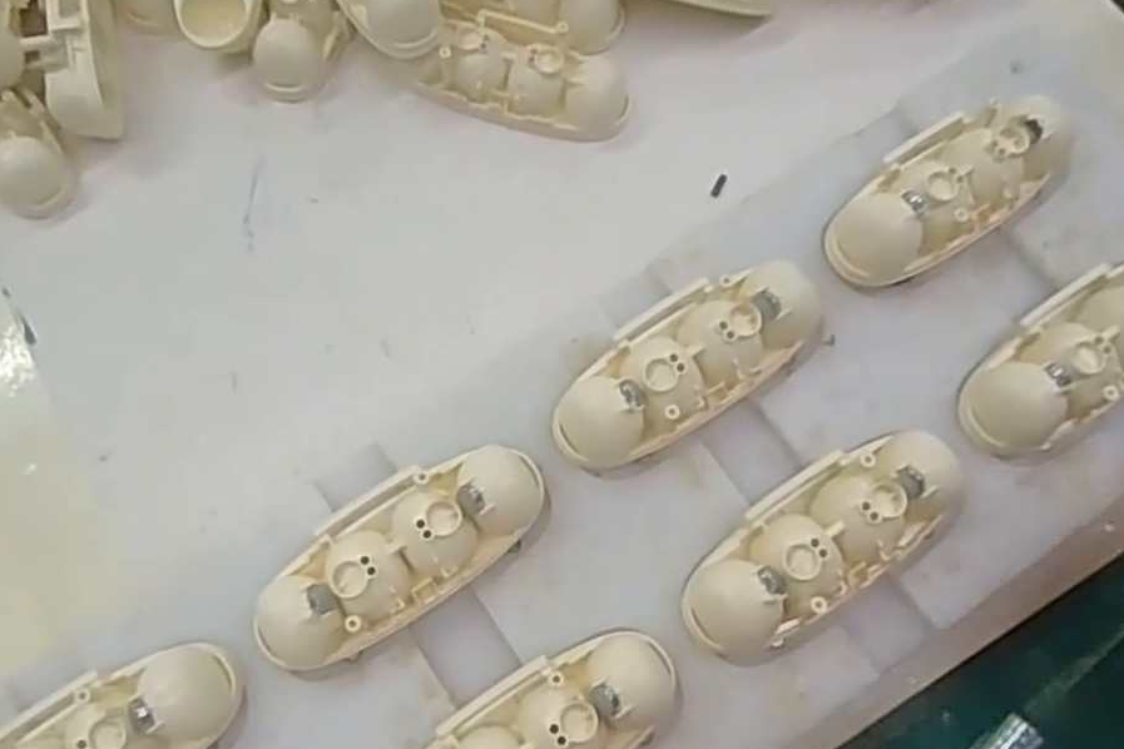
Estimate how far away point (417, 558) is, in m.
0.18
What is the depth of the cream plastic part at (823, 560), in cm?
18.8
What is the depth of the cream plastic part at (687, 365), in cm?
19.8
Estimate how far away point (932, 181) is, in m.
0.20
